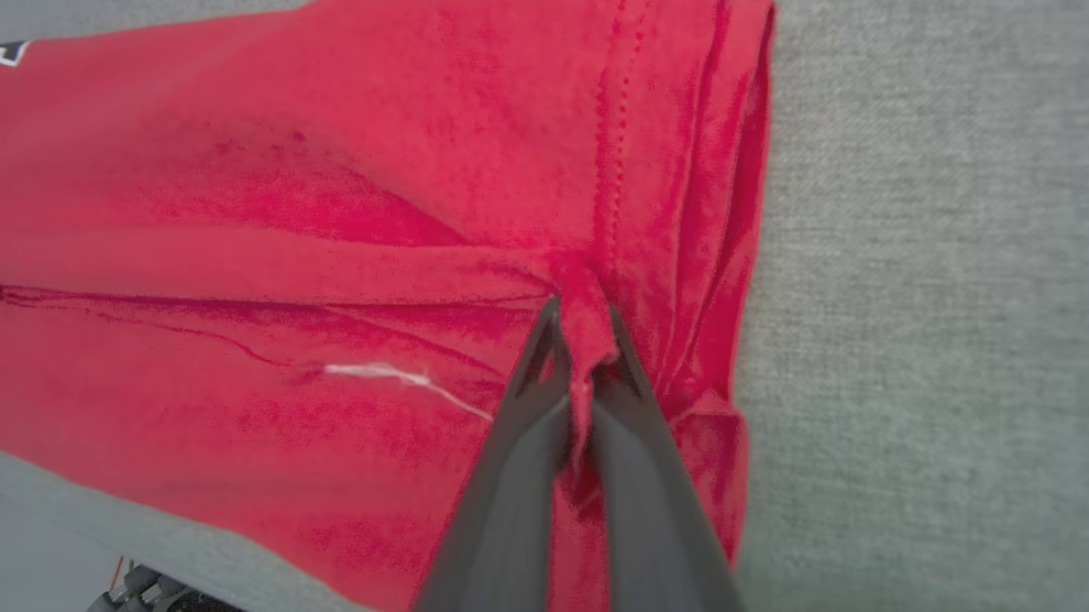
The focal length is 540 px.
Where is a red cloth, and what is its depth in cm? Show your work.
Location: (253, 214)
Opposite edges: (296, 10), (352, 599)
Span in the image = √((352 − 296)² + (599 − 10)²) = 592 px
Actual span ≈ 14.0 cm
Depth = focal length × actual span ÷ span in the image = 540 × 14.0 ÷ 592 = 12.8 cm
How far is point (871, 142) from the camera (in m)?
0.09
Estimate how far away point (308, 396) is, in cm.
13.1
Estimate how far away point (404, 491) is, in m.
0.12
